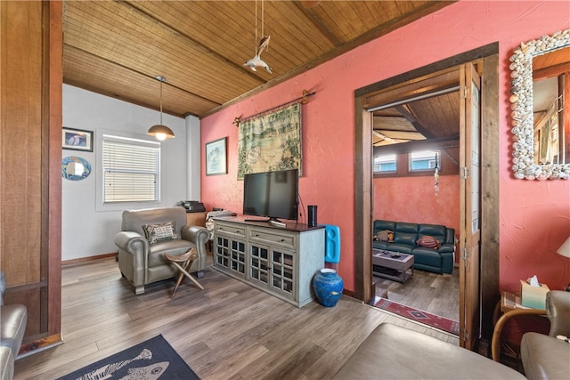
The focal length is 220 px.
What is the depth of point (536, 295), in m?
1.467
